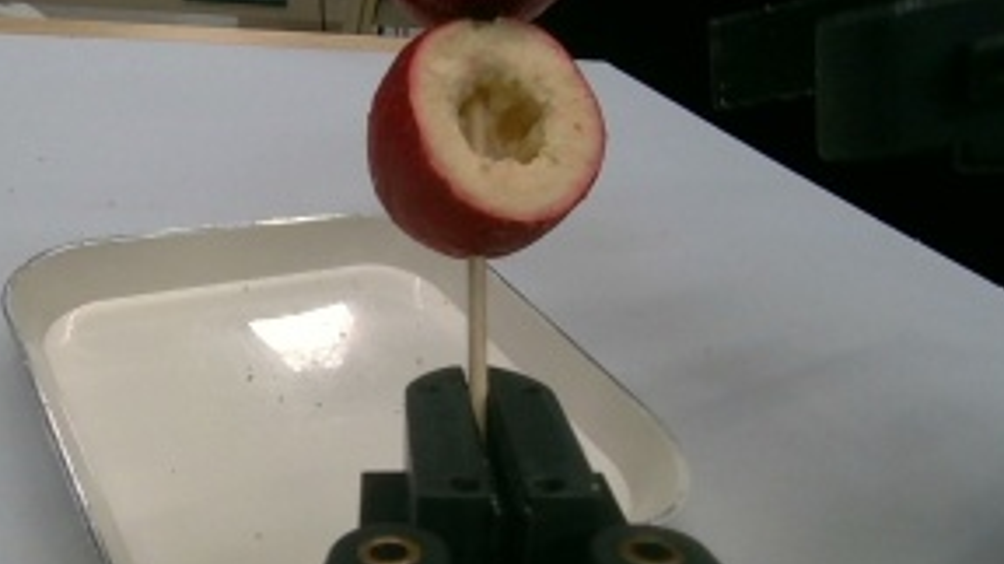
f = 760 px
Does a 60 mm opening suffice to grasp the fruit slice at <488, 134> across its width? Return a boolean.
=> true
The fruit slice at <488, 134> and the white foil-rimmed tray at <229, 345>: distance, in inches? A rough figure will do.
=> 6 in
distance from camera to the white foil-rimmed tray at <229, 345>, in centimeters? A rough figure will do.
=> 23 cm
